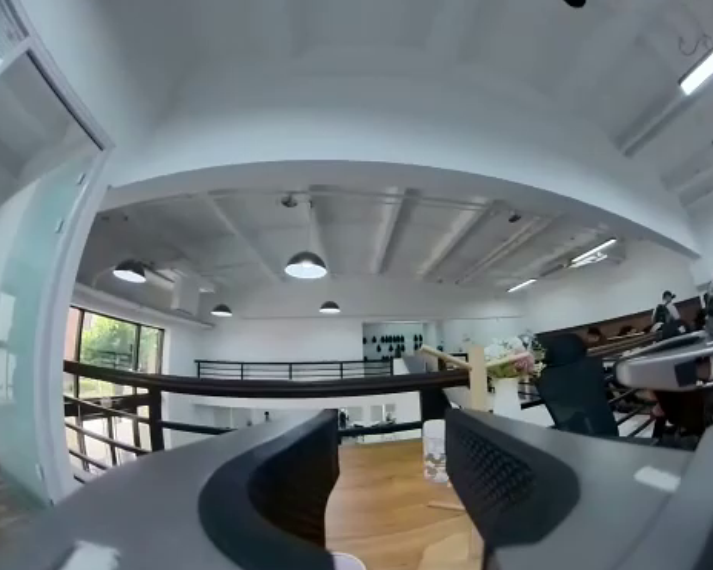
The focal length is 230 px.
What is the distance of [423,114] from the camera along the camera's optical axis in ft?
4.641

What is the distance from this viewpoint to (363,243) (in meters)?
5.228

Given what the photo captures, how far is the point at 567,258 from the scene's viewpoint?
4.465 metres

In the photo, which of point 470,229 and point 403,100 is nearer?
point 403,100

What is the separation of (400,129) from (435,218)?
325.7 cm

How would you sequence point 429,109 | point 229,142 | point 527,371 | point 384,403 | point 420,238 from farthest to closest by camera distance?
1. point 384,403
2. point 420,238
3. point 429,109
4. point 229,142
5. point 527,371

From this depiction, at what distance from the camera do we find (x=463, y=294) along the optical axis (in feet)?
22.862

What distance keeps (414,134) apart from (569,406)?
1778 mm

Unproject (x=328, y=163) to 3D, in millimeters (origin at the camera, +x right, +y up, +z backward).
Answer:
(-175, 698, -1260)

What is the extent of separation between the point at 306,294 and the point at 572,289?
7.579 m

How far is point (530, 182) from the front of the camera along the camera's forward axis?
4.233ft

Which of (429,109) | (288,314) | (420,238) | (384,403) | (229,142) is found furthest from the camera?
(288,314)

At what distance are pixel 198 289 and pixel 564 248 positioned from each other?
840.4 centimetres

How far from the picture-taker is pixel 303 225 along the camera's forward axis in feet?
13.913

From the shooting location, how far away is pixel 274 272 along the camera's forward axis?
5.927 metres

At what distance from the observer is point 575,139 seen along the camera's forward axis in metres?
1.537

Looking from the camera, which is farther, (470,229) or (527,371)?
(470,229)

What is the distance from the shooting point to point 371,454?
631 millimetres

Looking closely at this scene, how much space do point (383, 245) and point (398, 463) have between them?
4.843 m

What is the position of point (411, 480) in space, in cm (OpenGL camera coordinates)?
(12.1, -48.3, -44.7)

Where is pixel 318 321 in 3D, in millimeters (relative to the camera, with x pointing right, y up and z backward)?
(-1115, -1073, -6714)

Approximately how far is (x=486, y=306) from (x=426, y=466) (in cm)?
763.2
